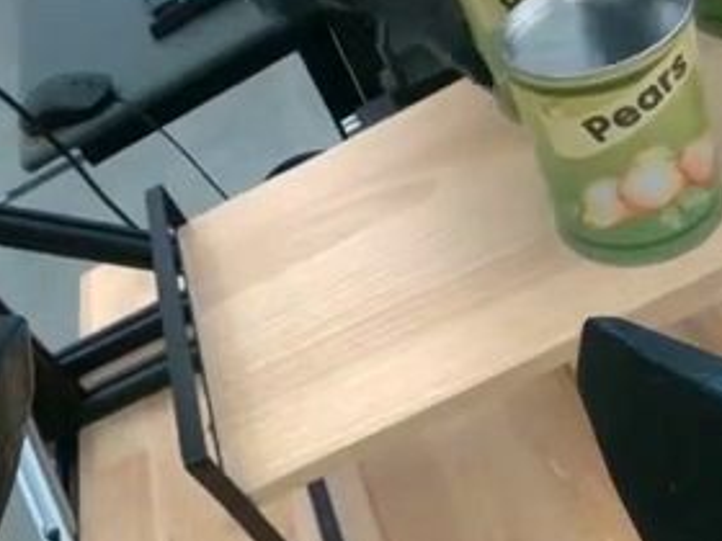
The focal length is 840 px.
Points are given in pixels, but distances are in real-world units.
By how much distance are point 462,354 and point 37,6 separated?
39.06 inches

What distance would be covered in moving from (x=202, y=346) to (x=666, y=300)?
20.9cm

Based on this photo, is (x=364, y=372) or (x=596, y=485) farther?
(x=596, y=485)

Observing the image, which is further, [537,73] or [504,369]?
[504,369]

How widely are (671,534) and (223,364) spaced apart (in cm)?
32.2

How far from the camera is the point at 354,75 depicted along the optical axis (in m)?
0.83

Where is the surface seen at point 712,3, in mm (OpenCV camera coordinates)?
(166, -128, 420)

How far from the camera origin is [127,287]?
71.5 cm

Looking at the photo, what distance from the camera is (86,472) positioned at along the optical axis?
0.59 metres

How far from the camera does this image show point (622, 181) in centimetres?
33.0

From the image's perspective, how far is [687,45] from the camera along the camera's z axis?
0.30 metres

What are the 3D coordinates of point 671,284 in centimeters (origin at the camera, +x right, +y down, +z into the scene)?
(11.8, 0.5, 34.7)

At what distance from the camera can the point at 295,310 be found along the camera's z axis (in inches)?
16.19

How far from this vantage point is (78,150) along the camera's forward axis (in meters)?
0.82

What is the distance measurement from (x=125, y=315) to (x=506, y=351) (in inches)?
16.73

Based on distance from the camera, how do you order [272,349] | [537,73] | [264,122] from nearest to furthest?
[537,73], [272,349], [264,122]

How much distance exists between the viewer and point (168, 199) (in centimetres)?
47.8

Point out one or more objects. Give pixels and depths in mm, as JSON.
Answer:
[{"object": "cans", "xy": [612, 109], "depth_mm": 304}]
